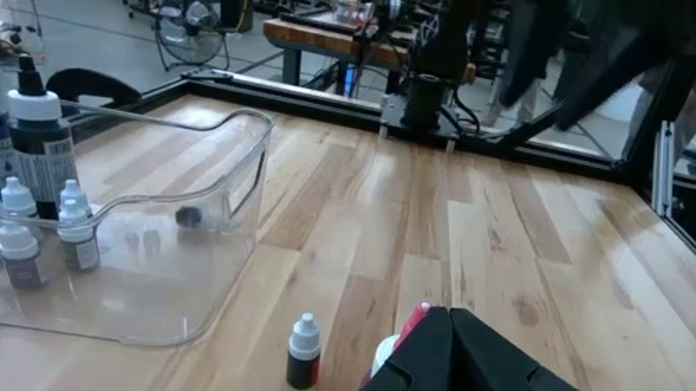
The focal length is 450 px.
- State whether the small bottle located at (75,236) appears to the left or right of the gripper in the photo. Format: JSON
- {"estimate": "left"}
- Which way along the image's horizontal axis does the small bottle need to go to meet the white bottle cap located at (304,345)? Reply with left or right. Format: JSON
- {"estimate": "right"}
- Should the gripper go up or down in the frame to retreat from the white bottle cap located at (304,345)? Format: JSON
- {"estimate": "up"}
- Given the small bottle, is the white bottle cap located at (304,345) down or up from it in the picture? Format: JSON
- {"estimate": "down"}
